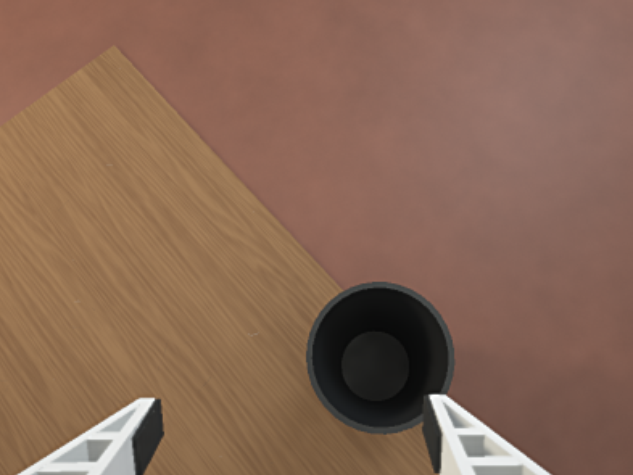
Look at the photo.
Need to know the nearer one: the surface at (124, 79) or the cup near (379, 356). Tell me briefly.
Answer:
The cup near (379, 356) is closer.
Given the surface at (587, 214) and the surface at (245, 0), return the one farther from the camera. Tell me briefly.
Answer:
The surface at (245, 0) is farther.
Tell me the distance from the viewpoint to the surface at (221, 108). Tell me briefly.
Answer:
The camera is 16.6in from the surface at (221, 108).
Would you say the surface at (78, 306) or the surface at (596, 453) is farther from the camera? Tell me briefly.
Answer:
That would be the surface at (78, 306).
